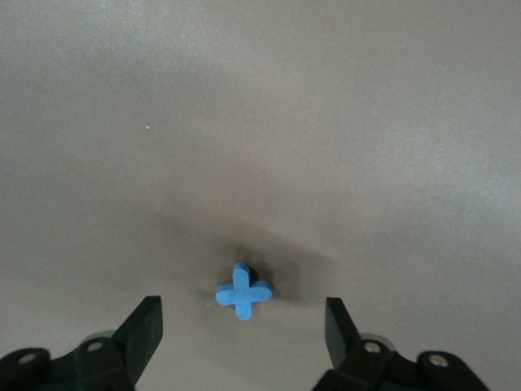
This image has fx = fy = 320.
Looking at this photo, what's the depth of the blue letter near 243,292? (Unit: inches) -> 6.4 inches
Is the blue letter near 243,292 higher or lower than the gripper's aim point in the wrist camera, and by what distance? (Unit: inches) -> 0.6 inches up
